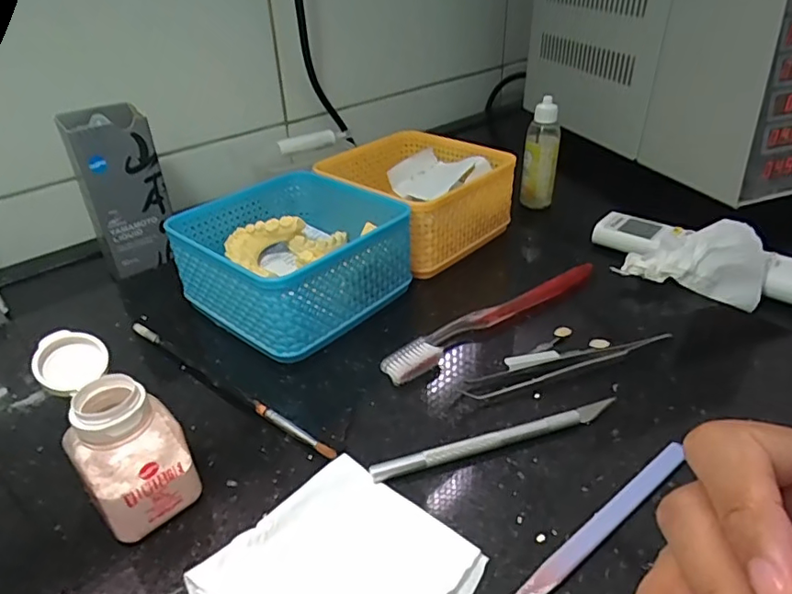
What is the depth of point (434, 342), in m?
0.364
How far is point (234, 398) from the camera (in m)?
0.323
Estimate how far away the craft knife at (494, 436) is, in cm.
28.3
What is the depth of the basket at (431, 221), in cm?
47.3
